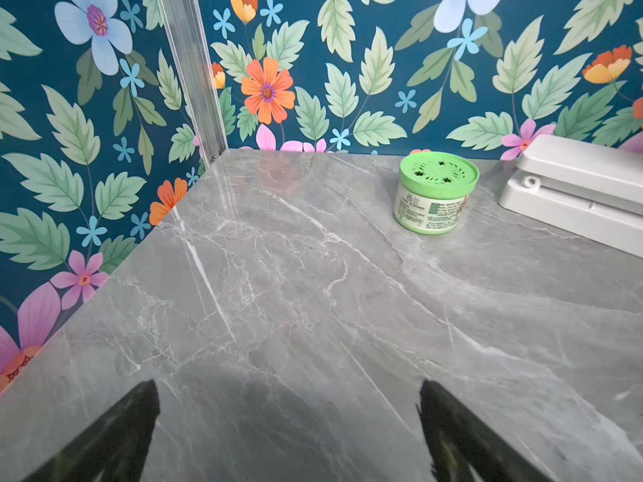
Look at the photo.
Weighing pixel 88,355 against the green-lidded jar near 435,192 for camera distance, the nearer is pixel 88,355.
The camera depth at pixel 128,219 is 31.3cm.
Looking at pixel 480,87 and pixel 414,239, the one further back is pixel 480,87.
Along the camera's viewing axis, pixel 192,281 is 24.0cm out.
Looking through the camera, pixel 316,346 is about 19.6cm away.
